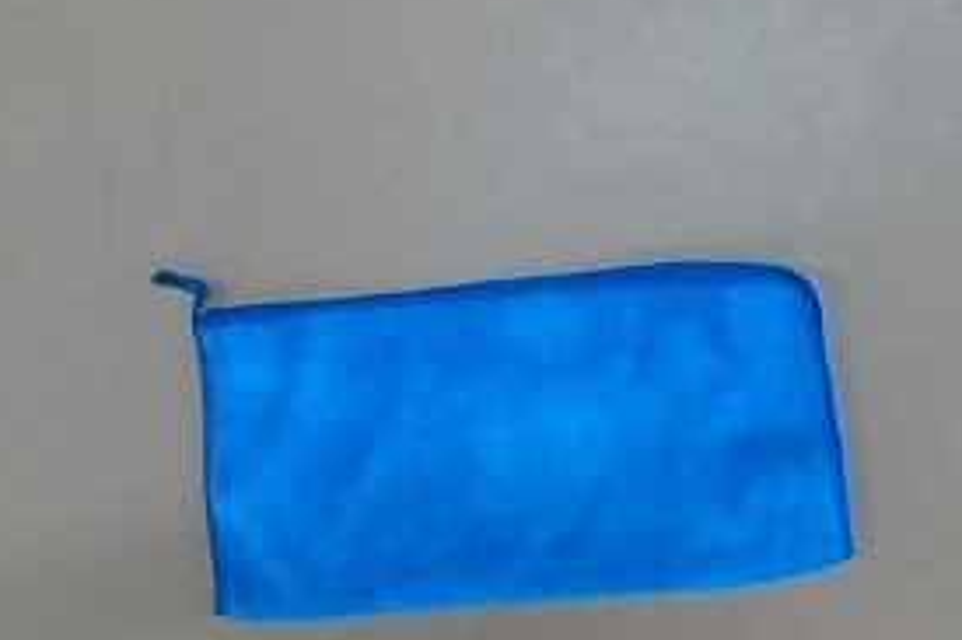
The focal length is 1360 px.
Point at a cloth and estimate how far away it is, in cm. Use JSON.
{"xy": [610, 428], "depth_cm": 62.6}
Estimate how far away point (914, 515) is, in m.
0.63
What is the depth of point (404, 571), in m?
0.63
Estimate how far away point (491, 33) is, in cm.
60.8
